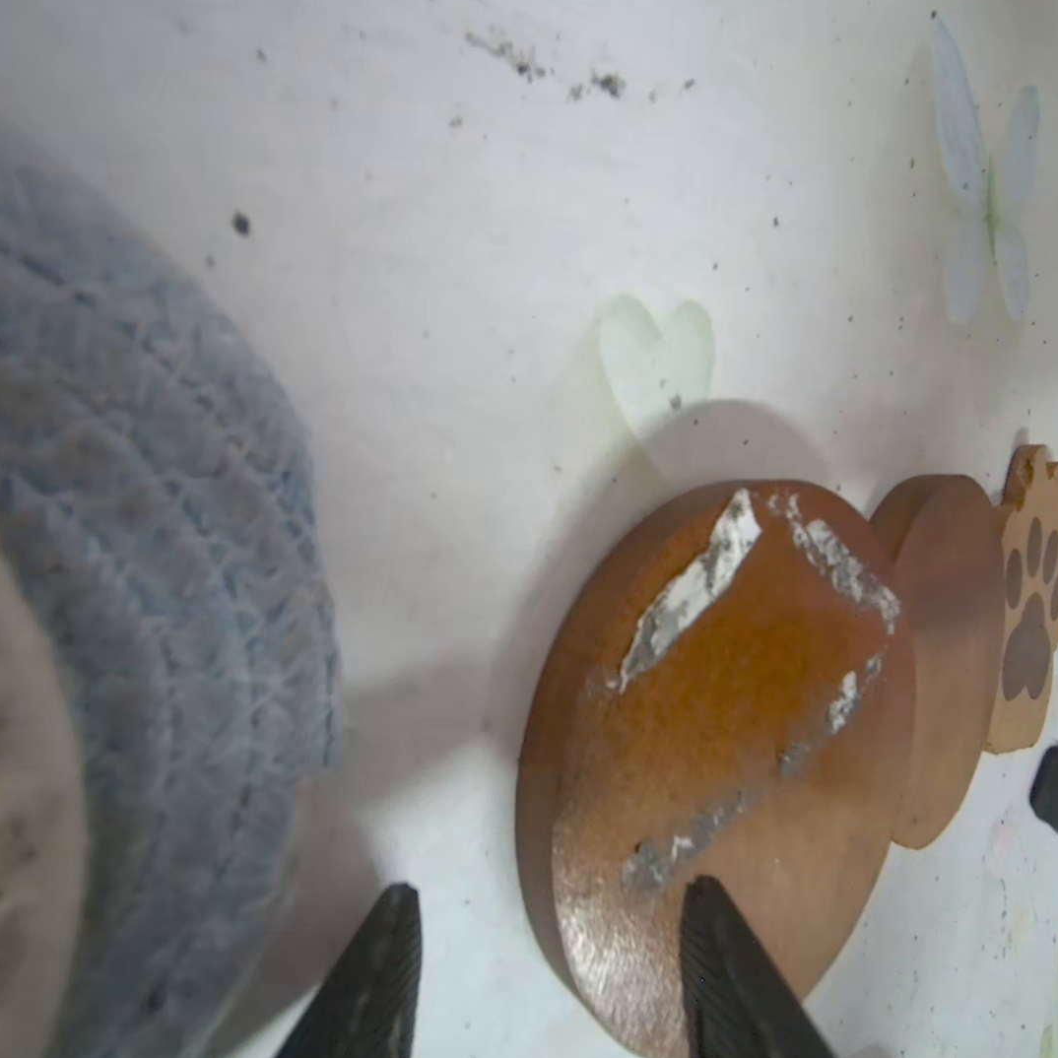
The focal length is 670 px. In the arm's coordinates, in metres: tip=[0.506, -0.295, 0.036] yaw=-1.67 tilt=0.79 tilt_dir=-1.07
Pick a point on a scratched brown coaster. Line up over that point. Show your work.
Scratched brown coaster: at (720, 716)
Spot straight below the gripper: (473, 872)
Gap right in the image: about 0.048 m
Gap up in the image: about 0.018 m
Image right, in the arm's axes = (cos(yaw), sin(yaw)) = (cos(-1.67), sin(-1.67)) = (-0.099, -0.995)
Image up, in the arm's axes = (-sin(yaw), cos(yaw)) = (0.995, -0.099)
Move = gap right * image right + gap up * image up = 0.048 * (-0.099, -0.995) + 0.018 * (0.995, -0.099) = (0.013, -0.050) m
Goal = tip + move = (0.506, -0.295) + (0.013, -0.050) = (0.519, -0.345) m
Distance to move = sqrt(0.013^2 + (-0.050)^2) = 0.052 m
Lined up to begin with (within 0.02 m)? 0.052 >= 0.02, so no
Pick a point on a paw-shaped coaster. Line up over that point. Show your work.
Paw-shaped coaster: at (1035, 506)
Spot straight below the gripper: (473, 872)
Gap right in the image: about 0.272 m
Gap up in the image: about 0.056 m
Image right, in the arm's axes = (cos(yaw), sin(yaw)) = (cos(-1.67), sin(-1.67)) = (-0.099, -0.995)
Image up, in the arm's axes = (-sin(yaw), cos(yaw)) = (0.995, -0.099)
Move = gap right * image right + gap up * image up = 0.272 * (-0.099, -0.995) + 0.056 * (0.995, -0.099) = (0.029, -0.276) m
Goal = tip + move = (0.506, -0.295) + (0.029, -0.276) = (0.535, -0.571) m
Distance to move = sqrt(0.029^2 + (-0.276)^2) = 0.278 m
Lined up to begin with (within 0.02 m)? 0.278 >= 0.02, so no
